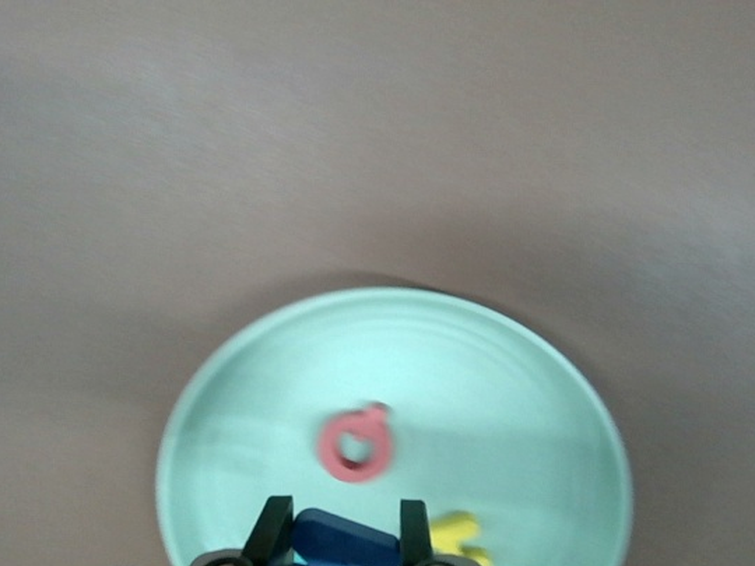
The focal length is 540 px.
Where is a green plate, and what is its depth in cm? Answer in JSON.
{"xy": [506, 439], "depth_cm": 24.3}
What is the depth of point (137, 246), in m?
0.231
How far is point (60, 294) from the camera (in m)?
0.238
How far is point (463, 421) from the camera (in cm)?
24.2
